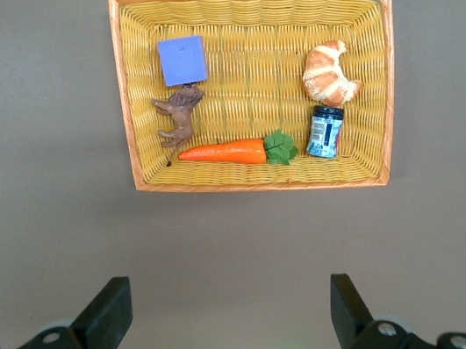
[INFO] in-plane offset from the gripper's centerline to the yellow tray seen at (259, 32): 22 millimeters right; 209 millimeters up
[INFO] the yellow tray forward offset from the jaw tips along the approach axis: 393 millimeters
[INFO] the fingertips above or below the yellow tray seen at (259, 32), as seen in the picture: below
